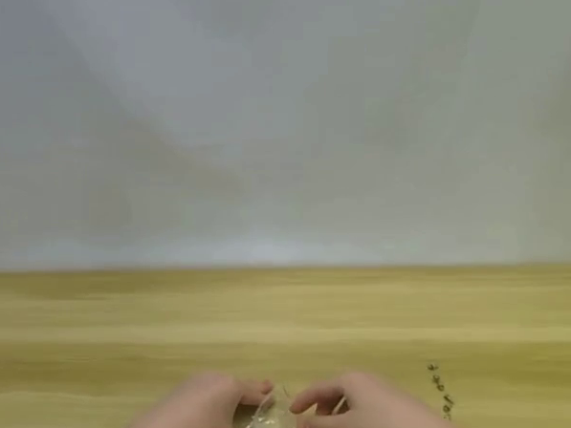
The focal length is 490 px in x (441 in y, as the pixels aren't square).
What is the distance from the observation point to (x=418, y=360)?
650 millimetres

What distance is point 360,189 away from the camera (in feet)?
2.31

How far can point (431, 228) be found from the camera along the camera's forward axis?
740 millimetres

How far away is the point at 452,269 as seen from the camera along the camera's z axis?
758mm

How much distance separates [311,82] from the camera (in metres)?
0.64

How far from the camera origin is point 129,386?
58.1 centimetres

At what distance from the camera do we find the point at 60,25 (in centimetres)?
57.5

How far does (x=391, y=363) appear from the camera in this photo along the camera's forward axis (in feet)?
2.11

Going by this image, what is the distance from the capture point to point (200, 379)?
1.634ft
